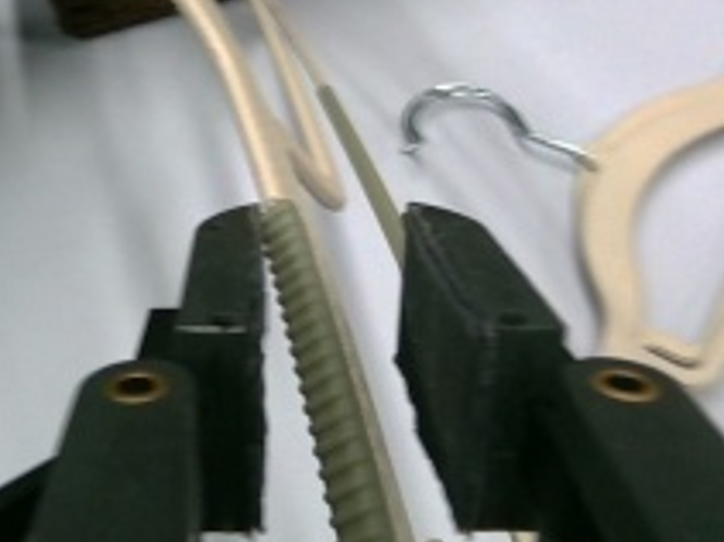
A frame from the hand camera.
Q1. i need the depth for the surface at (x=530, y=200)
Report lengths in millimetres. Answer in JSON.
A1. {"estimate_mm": 312}

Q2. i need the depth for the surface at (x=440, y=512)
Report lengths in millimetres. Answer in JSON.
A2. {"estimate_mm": 241}

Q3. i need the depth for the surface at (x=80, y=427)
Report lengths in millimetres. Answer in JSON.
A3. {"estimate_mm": 64}

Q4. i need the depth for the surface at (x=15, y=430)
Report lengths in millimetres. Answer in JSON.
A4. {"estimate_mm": 265}

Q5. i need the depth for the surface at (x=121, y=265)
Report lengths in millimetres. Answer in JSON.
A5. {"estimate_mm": 307}

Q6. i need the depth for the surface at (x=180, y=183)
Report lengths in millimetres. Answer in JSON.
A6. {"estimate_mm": 332}

